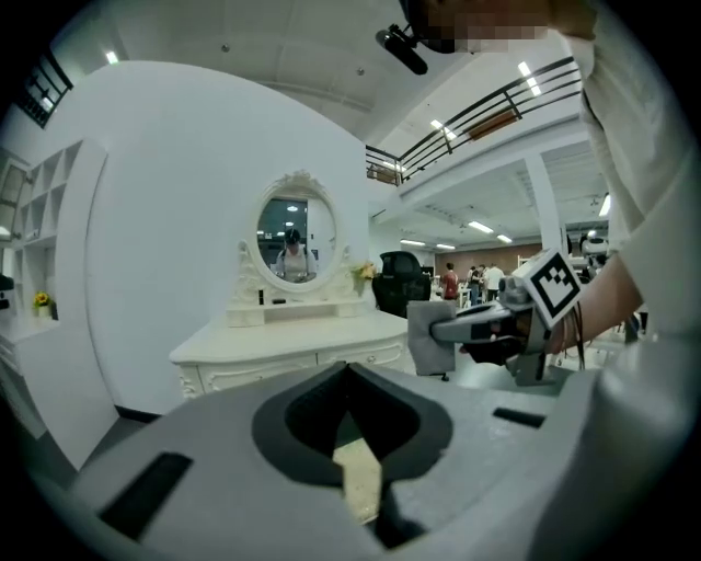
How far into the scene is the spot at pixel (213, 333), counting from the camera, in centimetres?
53.6
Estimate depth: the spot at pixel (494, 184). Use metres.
1.953
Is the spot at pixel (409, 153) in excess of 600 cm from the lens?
nope
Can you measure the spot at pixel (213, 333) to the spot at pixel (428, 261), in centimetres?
508.2
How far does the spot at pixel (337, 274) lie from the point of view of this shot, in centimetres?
96.7
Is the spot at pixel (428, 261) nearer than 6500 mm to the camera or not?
yep
